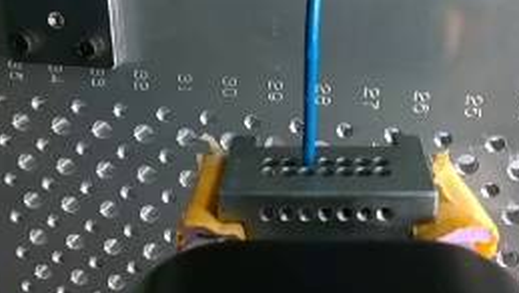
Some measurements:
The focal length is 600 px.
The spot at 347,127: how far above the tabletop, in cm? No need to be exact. approx. 0cm
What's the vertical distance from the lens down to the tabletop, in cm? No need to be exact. approx. 23cm
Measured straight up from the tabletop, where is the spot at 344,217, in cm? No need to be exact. approx. 13cm
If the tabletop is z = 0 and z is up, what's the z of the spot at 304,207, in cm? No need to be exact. approx. 13cm
